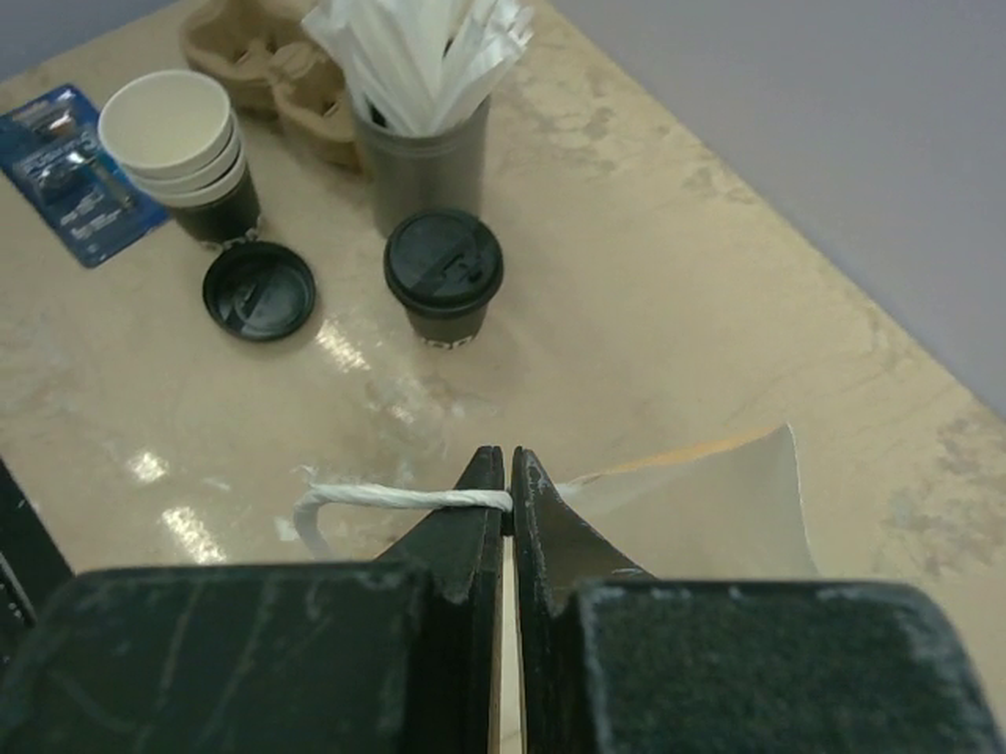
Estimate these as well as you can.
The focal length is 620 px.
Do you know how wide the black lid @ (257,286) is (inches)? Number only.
3.6
